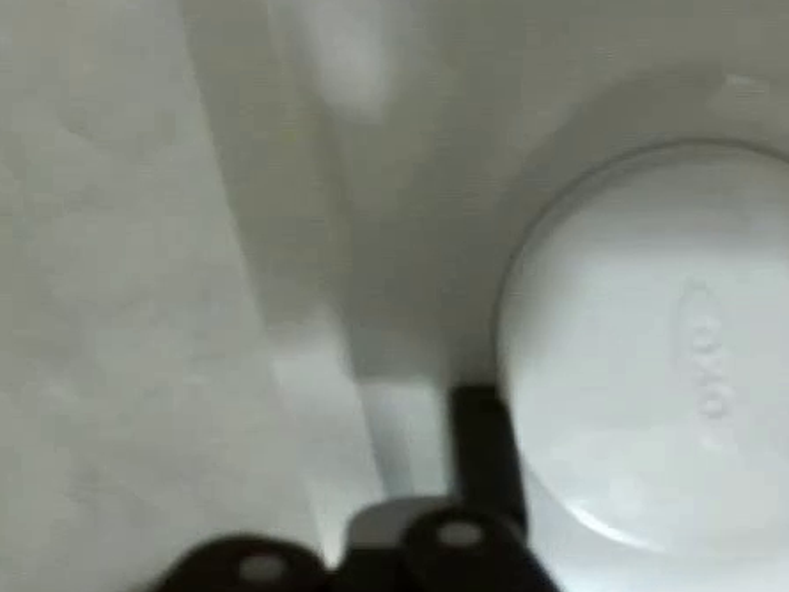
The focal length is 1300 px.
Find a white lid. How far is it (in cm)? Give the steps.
Pixel: (706, 309)
Edges: (669, 147), (750, 551)
Size in pixels = √((750 - 669)² + (551 - 147)²) = 412 px
Actual size ≈ 5.2 cm
Distance = focal length × actual size / size in pixels = 1300 × 5.2 / 412 = 16.4 cm
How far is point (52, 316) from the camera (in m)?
0.431
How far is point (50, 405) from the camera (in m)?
0.448
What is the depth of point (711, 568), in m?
0.180
